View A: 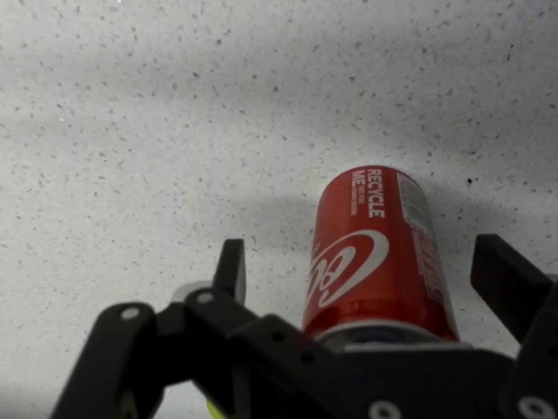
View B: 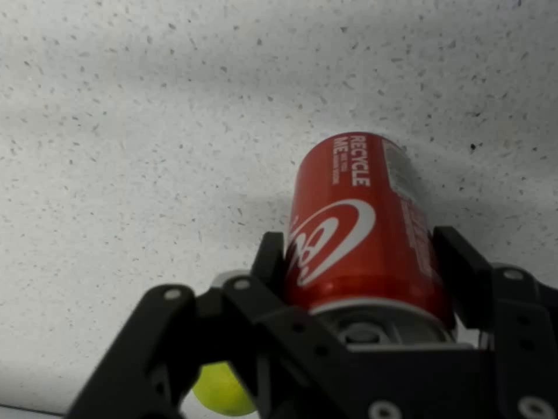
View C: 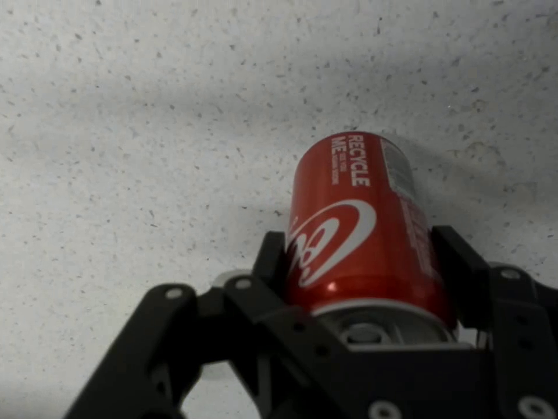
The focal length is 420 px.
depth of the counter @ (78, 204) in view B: 25.5 cm
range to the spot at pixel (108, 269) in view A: 28.9 cm
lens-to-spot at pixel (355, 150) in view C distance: 17.6 cm
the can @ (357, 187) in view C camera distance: 15.6 cm
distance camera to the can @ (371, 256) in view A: 15.6 cm
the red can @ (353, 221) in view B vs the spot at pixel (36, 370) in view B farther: The spot at pixel (36, 370) in view B
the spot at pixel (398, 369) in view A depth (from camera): 8.8 cm
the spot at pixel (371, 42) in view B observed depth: 17.5 cm
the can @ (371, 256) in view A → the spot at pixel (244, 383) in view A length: 7.7 cm
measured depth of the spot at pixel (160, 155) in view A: 23.2 cm
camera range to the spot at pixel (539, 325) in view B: 9.1 cm
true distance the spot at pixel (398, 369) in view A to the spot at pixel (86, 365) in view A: 6.5 cm
